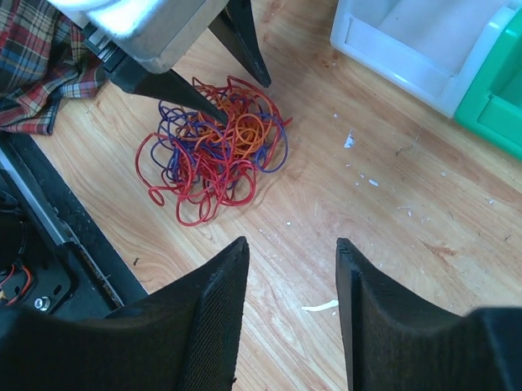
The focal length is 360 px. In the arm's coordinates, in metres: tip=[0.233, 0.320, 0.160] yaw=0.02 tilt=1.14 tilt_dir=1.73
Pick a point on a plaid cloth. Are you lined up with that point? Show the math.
Plaid cloth: at (27, 65)
Where the gripper would land if lowered vertically: (352, 270)
Error right in the image ≈ -0.335 m
Error up in the image ≈ 0.216 m
Image right, in the arm's axes = (cos(yaw), sin(yaw)) = (cos(0.02), sin(0.02)) = (1.000, 0.020)
Image up, in the arm's axes = (-sin(yaw), cos(yaw)) = (-0.020, 1.000)
Move = error right * image right + error up * image up = -0.335 * (1.000, 0.020) + 0.216 * (-0.020, 1.000) = (-0.339, 0.209) m
New position = tip + move = (0.233, 0.320) + (-0.339, 0.209) = (-0.106, 0.529) m
Length of the move = sqrt((-0.339)^2 + 0.209^2) = 0.398 m
Lined up (within 0.02 m)? 0.398 >= 0.02, so no
